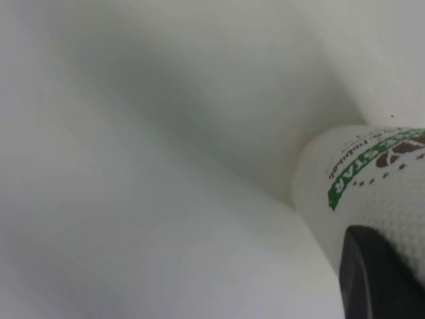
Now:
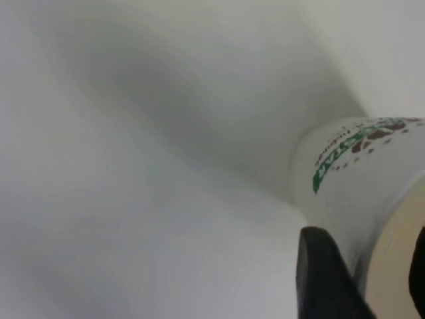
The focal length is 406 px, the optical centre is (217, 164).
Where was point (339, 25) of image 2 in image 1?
[347, 20]
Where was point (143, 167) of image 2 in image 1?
[146, 166]
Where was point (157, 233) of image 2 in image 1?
[160, 234]
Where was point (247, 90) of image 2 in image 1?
[252, 87]
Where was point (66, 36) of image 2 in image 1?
[67, 33]
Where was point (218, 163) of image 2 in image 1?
[222, 162]
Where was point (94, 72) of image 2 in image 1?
[96, 70]
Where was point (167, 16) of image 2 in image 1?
[170, 12]
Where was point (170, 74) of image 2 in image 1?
[174, 71]
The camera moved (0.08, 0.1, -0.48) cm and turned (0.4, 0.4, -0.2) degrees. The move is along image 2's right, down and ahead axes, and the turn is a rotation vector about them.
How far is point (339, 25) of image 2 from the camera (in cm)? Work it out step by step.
Match in image 1: (347, 20)
Lens distortion: small
Without the rotation = (347, 20) rotated by (-0.4, -0.4, 0.2) degrees = (344, 24)
Disparity in x = 344 - 339 = 5 px, too small to triangulate
Depth by eye ~ 22.9 cm
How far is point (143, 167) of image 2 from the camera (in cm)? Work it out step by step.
Match in image 1: (146, 166)
Lens distortion: small
Without the rotation = (146, 166) rotated by (-0.4, -0.4, 0.2) degrees = (143, 169)
Disparity in y = 169 - 167 = 2 px, too small to triangulate
Depth by eye ~ 23.6 cm
